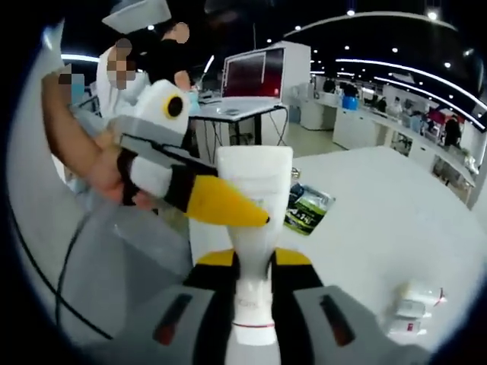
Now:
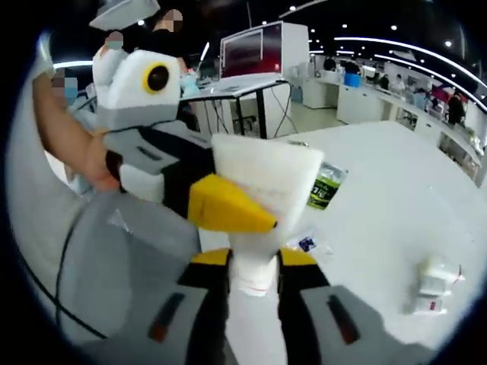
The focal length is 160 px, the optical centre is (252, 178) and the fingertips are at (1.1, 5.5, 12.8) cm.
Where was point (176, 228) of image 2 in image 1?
[170, 241]
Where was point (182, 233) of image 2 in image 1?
[175, 246]
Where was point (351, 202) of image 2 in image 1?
[336, 228]
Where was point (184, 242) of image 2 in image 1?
[177, 255]
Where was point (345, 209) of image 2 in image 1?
[330, 235]
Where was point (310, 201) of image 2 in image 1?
[297, 226]
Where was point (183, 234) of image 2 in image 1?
[176, 248]
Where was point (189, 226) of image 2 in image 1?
[182, 239]
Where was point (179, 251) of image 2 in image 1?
[171, 263]
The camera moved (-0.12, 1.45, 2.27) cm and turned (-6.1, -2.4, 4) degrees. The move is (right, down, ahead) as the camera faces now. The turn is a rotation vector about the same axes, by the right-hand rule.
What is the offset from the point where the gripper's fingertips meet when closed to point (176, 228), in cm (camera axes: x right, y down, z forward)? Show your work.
Same point in image 1: (170, 241)
Lens distortion: too large to triangulate
Depth by eye ≈ 23.9 cm
Right of the camera ≈ -12.8 cm
Down from the camera ≈ 8.5 cm
Offset = (right, down, depth) - fingertips = (-12.8, 8.5, 23.9) - (1.1, 5.5, 12.8) = (-13.9, 3.0, 11.1) cm
Between the fingers? no
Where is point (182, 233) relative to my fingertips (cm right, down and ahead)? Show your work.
Same point in image 1: (175, 246)
Lens distortion: too large to triangulate
Depth by eye ≈ 23.8 cm
Right of the camera ≈ -11.8 cm
Down from the camera ≈ 9.1 cm
Offset = (right, down, depth) - fingertips = (-11.8, 9.1, 23.8) - (1.1, 5.5, 12.8) = (-12.9, 3.6, 11.0) cm
Between the fingers? no
